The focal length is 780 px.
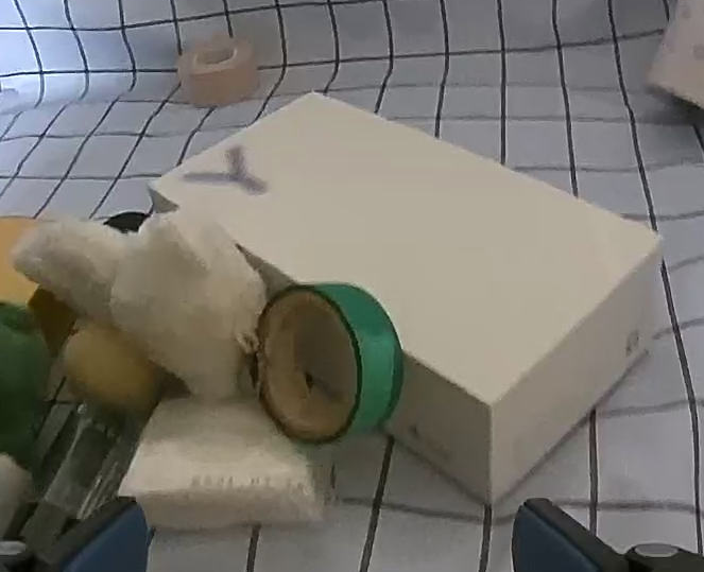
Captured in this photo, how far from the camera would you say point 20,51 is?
498 millimetres

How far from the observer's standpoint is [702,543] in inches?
8.53

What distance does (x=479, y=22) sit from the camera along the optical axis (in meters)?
0.466

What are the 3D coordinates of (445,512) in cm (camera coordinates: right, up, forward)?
(2.9, -7.0, 23.9)

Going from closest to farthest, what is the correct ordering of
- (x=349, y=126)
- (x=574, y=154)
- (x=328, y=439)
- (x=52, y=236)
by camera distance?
(x=328, y=439)
(x=52, y=236)
(x=349, y=126)
(x=574, y=154)

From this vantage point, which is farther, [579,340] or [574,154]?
[574,154]

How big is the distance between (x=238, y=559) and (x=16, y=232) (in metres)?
0.191

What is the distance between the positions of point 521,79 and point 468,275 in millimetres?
245

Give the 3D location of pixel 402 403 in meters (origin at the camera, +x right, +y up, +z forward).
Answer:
(0.016, -0.036, 0.246)

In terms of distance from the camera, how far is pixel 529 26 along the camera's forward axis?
457 mm

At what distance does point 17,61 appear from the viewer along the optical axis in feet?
1.649

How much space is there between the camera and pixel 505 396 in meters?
0.213

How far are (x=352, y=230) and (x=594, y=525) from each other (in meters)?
0.126

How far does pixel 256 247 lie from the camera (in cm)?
27.5

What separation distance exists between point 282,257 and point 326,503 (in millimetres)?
84

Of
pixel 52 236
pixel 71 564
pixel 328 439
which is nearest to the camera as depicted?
pixel 71 564

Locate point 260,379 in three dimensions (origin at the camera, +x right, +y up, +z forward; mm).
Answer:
(-28, -29, 246)

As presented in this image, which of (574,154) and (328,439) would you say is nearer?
(328,439)

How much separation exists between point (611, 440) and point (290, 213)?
0.136 meters

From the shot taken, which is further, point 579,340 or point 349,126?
point 349,126

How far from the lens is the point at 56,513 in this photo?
0.733ft

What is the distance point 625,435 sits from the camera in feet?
0.805

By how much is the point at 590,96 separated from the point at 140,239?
28.2 centimetres
